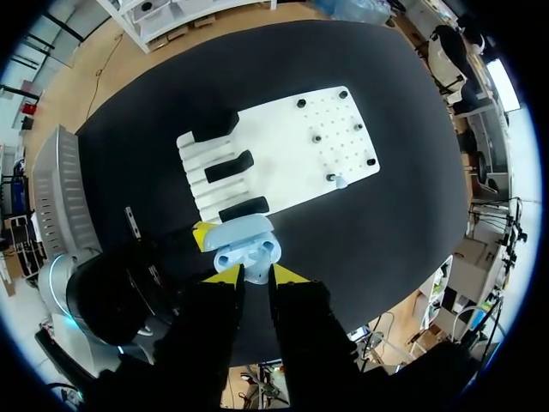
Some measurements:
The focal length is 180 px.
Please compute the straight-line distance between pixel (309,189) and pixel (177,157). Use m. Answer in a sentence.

The actual distance between pixel (309,189) and pixel (177,157) is close to 0.204m.

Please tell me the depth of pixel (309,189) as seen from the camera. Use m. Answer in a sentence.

The estimated depth of pixel (309,189) from the camera is 0.257m.

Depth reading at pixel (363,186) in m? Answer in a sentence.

Relative to the camera, pixel (363,186) sits at a depth of 0.264m.

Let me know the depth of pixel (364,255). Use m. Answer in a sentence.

In this image, the depth of pixel (364,255) is roughly 0.273m.

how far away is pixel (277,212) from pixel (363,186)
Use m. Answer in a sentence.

Taking depth into account, pixel (363,186) and pixel (277,212) are 0.147m apart.

